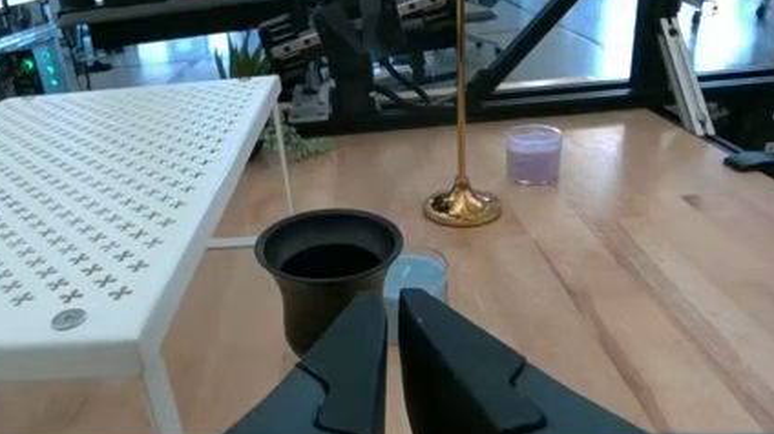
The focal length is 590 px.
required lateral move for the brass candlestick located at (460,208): Right
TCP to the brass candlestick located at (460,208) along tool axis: 37.2 cm
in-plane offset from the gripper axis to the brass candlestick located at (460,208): 9.9 cm right, 11.6 cm down
